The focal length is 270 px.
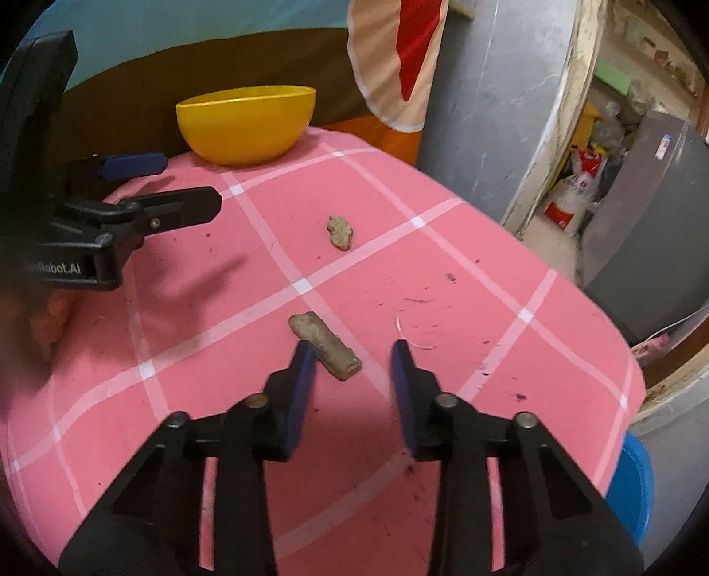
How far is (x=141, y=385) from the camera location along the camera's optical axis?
0.10 m

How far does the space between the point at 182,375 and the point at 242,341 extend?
3.7 centimetres

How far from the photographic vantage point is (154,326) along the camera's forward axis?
12.2 cm

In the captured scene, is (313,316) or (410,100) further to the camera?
(410,100)

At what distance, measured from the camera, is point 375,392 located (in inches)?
4.69

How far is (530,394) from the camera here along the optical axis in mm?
116

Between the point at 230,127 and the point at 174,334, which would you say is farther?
the point at 230,127

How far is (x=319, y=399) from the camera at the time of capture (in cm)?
11.4

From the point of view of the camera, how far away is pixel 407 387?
9.2 cm

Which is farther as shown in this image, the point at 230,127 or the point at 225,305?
the point at 230,127

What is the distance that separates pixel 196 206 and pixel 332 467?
5.15 inches

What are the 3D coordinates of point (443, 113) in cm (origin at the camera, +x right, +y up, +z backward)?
(20.7, 37.3, -49.5)

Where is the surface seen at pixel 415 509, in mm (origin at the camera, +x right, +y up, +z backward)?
(28, -96, -83)

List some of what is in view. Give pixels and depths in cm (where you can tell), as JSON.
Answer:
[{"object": "small lumpy scrap", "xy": [340, 232], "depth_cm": 17.6}, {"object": "blue bin", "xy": [629, 483]}, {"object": "long scrap", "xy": [325, 340], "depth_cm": 12.3}, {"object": "pink checked tablecloth", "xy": [443, 275], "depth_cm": 16.9}]

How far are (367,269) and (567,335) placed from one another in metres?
0.15

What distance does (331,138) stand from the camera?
266mm

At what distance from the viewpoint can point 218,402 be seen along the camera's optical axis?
0.347 ft

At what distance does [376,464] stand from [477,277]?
0.13 meters
